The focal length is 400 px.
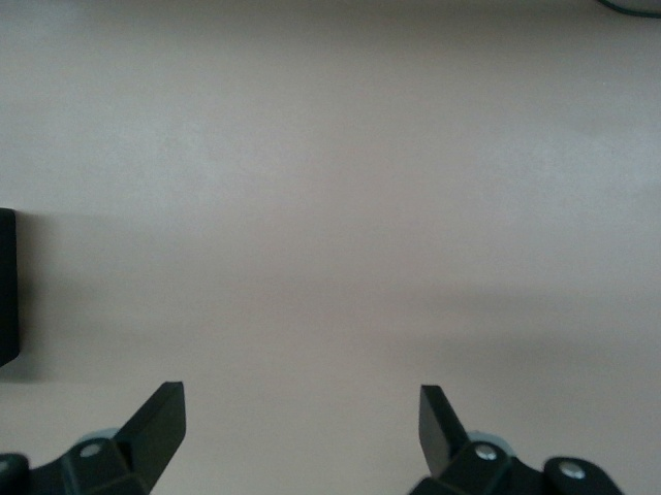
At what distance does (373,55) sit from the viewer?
1.789ft

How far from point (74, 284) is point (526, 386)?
2.216 feet

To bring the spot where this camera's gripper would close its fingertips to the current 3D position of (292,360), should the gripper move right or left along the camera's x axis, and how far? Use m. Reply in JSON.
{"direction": "left", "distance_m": 0.048}

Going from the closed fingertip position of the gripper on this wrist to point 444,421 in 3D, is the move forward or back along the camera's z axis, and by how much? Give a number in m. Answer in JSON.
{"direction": "back", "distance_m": 0.044}

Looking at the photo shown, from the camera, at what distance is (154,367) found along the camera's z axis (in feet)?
1.923

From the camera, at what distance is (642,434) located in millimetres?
580

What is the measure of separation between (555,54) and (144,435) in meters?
0.642

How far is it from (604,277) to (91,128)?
2.490ft

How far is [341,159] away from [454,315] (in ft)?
0.900

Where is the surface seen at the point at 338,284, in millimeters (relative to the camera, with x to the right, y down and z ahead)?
(7, 50, 572)

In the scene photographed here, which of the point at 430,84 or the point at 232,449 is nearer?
the point at 430,84

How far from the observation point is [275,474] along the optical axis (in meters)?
0.596

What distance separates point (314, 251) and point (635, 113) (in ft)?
1.580

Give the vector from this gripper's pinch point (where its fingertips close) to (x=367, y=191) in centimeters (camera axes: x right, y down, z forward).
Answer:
(5.8, -14.1, 39.7)

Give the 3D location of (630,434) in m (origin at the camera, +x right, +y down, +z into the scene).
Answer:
(0.436, 0.272, 0.580)

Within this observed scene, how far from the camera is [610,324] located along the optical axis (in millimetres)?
569

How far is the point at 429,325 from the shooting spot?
574 millimetres

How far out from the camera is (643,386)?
57.5 centimetres

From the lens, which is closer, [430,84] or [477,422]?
[430,84]

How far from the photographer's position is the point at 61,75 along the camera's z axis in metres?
0.555

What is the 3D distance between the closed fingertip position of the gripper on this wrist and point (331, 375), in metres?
0.437

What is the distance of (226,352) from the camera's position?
58.3cm

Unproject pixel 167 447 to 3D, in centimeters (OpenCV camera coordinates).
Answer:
(-5.6, 6.8, 13.5)

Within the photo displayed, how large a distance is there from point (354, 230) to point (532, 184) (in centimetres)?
25.6
